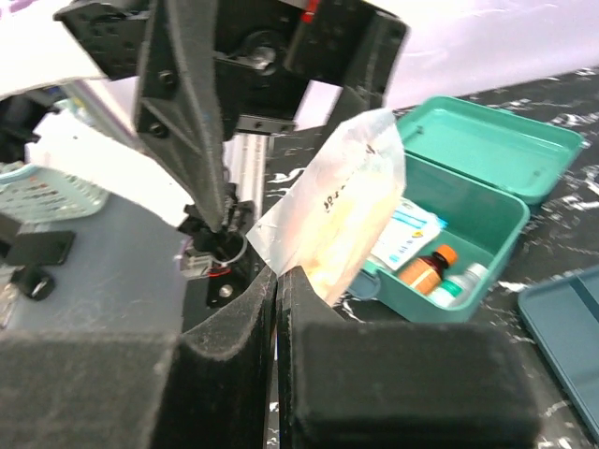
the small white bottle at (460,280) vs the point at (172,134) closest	point at (172,134)
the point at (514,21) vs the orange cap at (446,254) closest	orange cap at (446,254)
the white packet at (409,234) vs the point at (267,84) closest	point at (267,84)
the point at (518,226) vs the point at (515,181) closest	point at (518,226)
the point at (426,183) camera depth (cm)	49
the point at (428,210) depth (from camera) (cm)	53
